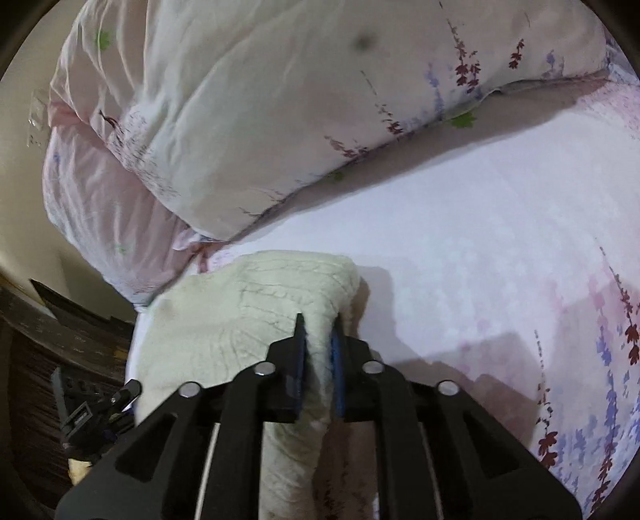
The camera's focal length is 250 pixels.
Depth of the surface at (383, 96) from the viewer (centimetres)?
Estimated at 10.9 cm.

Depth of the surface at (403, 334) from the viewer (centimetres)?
Estimated at 11.9 cm.

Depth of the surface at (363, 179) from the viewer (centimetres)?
Estimated at 18.8 cm.

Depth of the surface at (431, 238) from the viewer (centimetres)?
Estimated at 13.1 cm.

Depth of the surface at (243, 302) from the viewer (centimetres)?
Estimated at 16.4 cm.

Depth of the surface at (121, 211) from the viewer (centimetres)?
Estimated at 26.7 cm.

